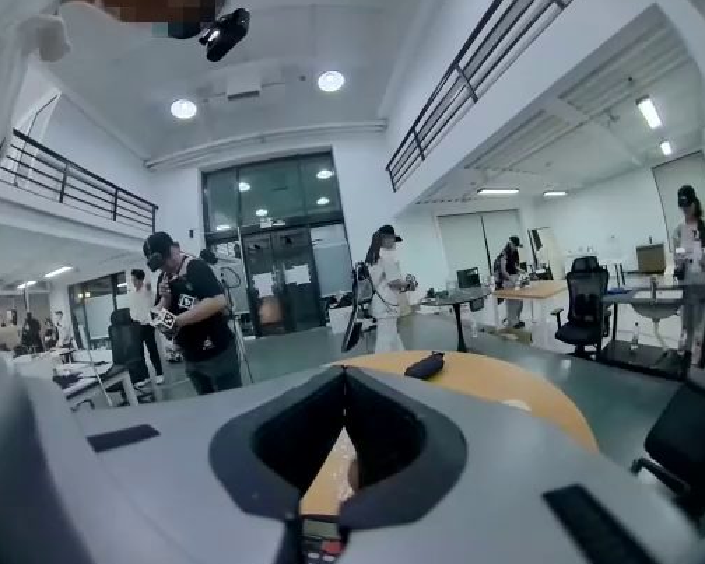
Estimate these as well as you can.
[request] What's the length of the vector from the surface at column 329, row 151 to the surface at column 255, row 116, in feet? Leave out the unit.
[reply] 6.6
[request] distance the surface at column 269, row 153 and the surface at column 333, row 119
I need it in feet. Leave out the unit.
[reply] 5.9
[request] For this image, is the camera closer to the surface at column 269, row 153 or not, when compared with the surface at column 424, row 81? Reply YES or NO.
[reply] NO
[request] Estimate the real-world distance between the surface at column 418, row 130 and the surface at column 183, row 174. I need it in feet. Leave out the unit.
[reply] 18.3
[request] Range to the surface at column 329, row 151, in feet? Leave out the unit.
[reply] 16.0
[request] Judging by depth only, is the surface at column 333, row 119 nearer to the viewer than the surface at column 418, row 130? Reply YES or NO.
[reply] NO
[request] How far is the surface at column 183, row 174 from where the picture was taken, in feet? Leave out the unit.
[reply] 13.3
